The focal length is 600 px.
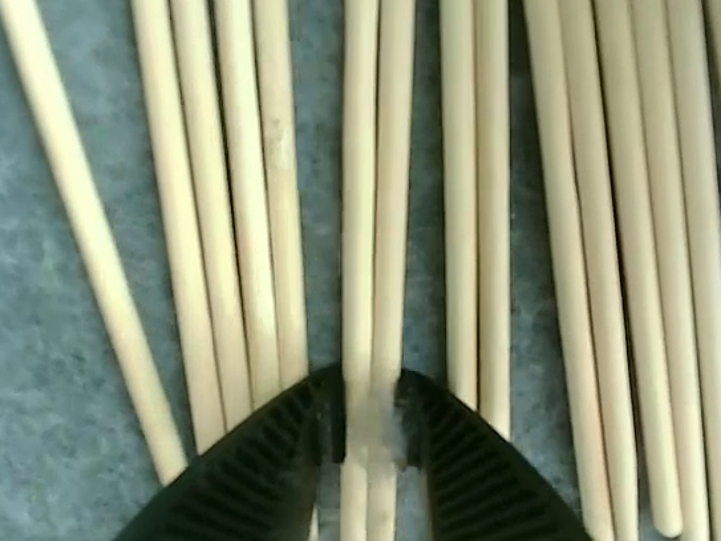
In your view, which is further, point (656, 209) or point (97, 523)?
point (97, 523)

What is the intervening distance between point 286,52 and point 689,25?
6.9 cm

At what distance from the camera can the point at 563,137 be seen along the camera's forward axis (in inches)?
4.09

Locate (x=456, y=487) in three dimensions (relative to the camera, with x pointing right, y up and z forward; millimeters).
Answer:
(15, -33, 91)

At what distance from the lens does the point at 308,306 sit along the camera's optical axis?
0.381 ft

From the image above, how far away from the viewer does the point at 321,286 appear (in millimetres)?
115

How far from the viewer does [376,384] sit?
0.381ft

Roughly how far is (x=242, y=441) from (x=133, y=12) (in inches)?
2.96

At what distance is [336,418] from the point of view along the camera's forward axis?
11.2cm

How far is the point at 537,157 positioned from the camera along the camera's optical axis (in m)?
0.109

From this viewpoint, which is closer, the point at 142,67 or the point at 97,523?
the point at 142,67

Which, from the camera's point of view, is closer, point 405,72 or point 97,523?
point 405,72

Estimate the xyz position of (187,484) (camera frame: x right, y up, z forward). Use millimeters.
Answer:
(-26, -32, 91)

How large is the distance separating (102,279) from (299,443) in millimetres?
49

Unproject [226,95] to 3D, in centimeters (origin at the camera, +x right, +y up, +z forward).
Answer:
(-2.3, 3.0, 10.6)

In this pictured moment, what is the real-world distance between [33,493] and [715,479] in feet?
0.458

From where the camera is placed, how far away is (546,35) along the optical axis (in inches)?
3.97

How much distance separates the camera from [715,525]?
0.121 meters

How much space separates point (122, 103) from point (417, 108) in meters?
0.052

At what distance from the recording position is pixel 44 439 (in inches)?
4.88

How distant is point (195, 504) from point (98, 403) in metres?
0.045
